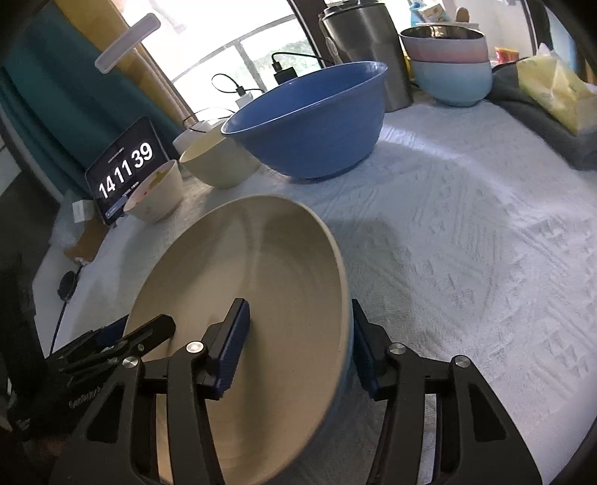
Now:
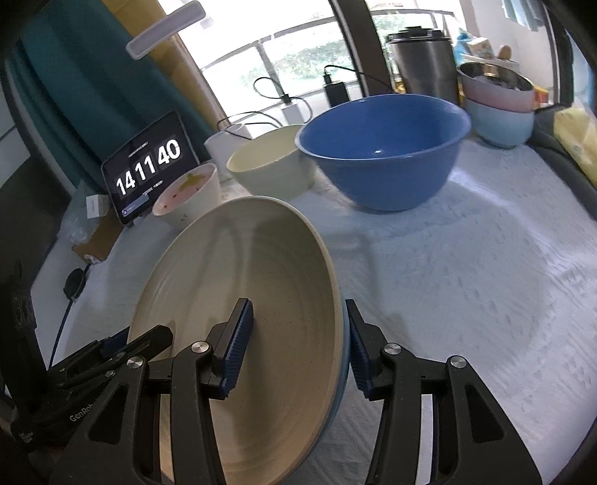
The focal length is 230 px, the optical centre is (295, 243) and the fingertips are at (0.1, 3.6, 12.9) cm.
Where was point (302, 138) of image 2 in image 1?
[234, 121]
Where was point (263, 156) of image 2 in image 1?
[207, 145]
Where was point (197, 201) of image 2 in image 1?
[157, 194]
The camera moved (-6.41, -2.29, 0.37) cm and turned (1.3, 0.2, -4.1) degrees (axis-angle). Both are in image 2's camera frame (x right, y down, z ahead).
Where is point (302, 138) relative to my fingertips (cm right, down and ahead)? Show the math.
Match in image 1: (234, 121)
Lens distortion: too large to triangulate
Estimated depth ~ 20.4 cm
Right of the camera ~ 0.7 cm
Down from the camera ~ -10.0 cm
From the fingertips = (right, down, depth) - fingertips = (0.7, -10.0, 20.4) - (0.1, 3.6, 12.9) = (0.6, -13.6, 7.5) cm
If I closed now, would that point be between the fingertips? no
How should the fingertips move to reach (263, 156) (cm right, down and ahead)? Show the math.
Match in image 1: (207, 145)
Lens distortion: too large to triangulate
Estimated depth ~ 31.4 cm
Right of the camera ~ -4.7 cm
Down from the camera ~ -12.6 cm
From the fingertips = (right, down, depth) - fingertips = (-4.7, -12.6, 31.4) - (0.1, 3.6, 12.9) = (-4.8, -16.2, 18.5) cm
If I closed now, would that point be between the fingertips? no
